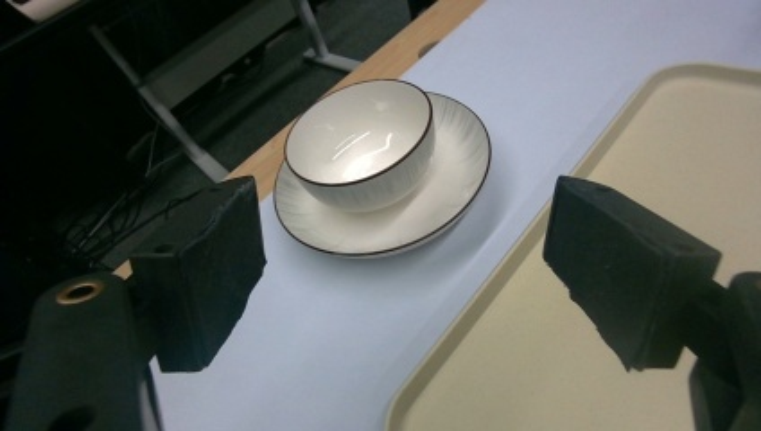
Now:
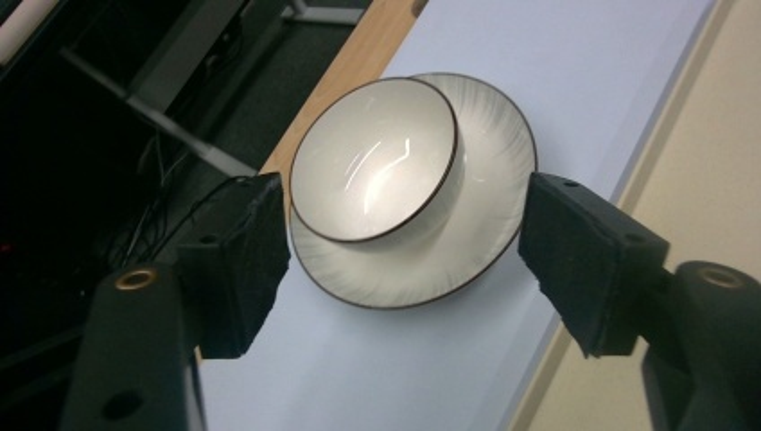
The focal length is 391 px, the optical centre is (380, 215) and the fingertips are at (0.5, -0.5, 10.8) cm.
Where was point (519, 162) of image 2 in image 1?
[475, 167]
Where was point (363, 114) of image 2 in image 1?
[360, 105]
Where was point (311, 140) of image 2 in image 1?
[310, 115]
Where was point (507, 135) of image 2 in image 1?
[471, 147]
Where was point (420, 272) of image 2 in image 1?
[381, 237]
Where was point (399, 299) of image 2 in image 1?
[361, 250]
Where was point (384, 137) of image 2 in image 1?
[373, 129]
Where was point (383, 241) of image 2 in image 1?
[355, 190]
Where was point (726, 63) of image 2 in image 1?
[645, 126]
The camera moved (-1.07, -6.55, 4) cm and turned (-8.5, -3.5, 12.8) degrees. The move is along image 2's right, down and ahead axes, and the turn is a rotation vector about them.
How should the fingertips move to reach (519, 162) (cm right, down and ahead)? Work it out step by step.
In image 1: (475, 167)
Lens distortion: small
With the camera's turn undone = (475, 167) rotated by (8.5, 3.5, -12.8) degrees = (484, 82)
Disparity in y = 82 − 162 = -80 px
Pixels from centre = 82 − 215 = -133 px
Depth = (focal length × move down − pixels from centre × move ahead) ÷ disparity = (391 × (-6.55) − (-133) × 4) ÷ (-80) = (-2561.05 − (-532)) ÷ (-80) = -2029.05 ÷ (-80) = 25.4 cm
Right of the camera = (x − centre x) × depth ÷ focal length = (519 − 380) × 25.4 ÷ 391 = 9.0 cm
Down from the camera = (y − centre y) × depth ÷ focal length = (162 − 215) × 25.4 ÷ 391 = -3.4 cm
Offset = (right, down, depth) − fingertips = (9.0, -3.4, 25.4) − (0.5, -0.5, 10.8) = (8.5, -2.9, 14.6) cm
Is that point where the fingertips would close? no
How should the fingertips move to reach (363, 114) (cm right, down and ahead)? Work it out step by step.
In image 1: (360, 105)
Lens distortion: small
With the camera's turn undone = (360, 105) rotated by (8.5, 3.5, -12.8) degrees = (352, 45)
Disparity in y = 45 − 114 = -69 px
Pixels from centre = 45 − 215 = -170 px
Depth = (focal length × move down − pixels from centre × move ahead) ÷ disparity = (391 × (-6.55) − (-170) × 4) ÷ (-69) = (-2561.05 − (-680)) ÷ (-69) = -1881.05 ÷ (-69) = 27.3 cm
Right of the camera = (x − centre x) × depth ÷ focal length = (363 − 380) × 27.3 ÷ 391 = -1.2 cm
Down from the camera = (y − centre y) × depth ÷ focal length = (114 − 215) × 27.3 ÷ 391 = -7.1 cm
Offset = (right, down, depth) − fingertips = (-1.2, -7.1, 27.3) − (0.5, -0.5, 10.8) = (-1.7, -6.6, 16.5) cm
Is that point where the fingertips would close? no
